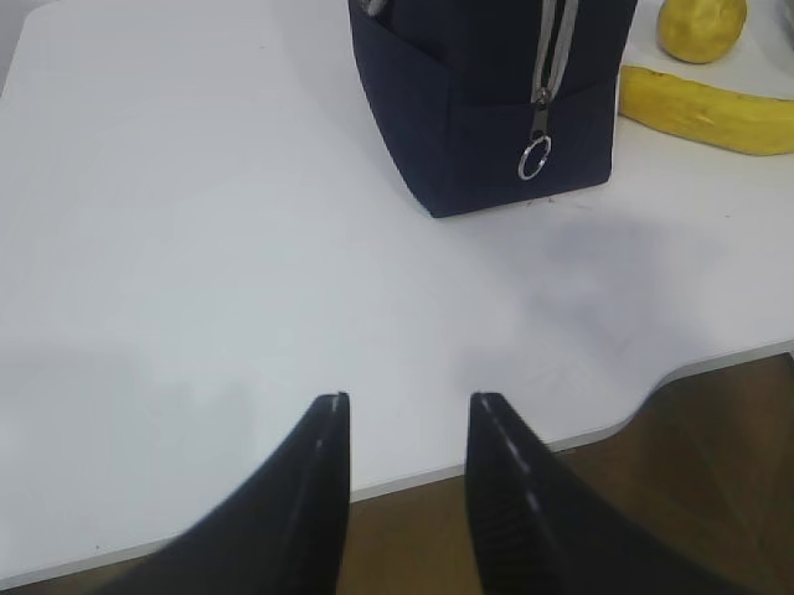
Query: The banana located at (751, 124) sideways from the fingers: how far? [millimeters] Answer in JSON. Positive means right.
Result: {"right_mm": 247}
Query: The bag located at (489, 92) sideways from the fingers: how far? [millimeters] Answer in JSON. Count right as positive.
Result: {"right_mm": 49}
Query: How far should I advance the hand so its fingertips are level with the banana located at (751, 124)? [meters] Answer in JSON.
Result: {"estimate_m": 0.350}
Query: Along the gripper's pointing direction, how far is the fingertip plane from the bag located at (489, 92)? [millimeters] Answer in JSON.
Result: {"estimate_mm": 272}
